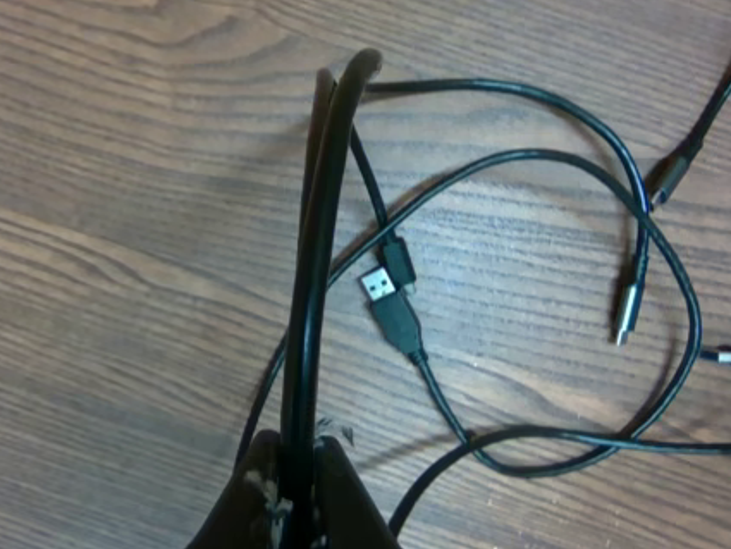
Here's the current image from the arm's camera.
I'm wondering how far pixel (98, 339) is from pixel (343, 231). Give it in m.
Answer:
about 0.124 metres
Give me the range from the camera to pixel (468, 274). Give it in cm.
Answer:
about 26.8 centimetres
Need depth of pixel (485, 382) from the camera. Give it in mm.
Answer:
about 268 millimetres
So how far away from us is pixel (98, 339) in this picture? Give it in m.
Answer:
about 0.247 metres
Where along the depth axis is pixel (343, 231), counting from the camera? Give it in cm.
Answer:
about 26.1 centimetres
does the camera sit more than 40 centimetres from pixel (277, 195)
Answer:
nope
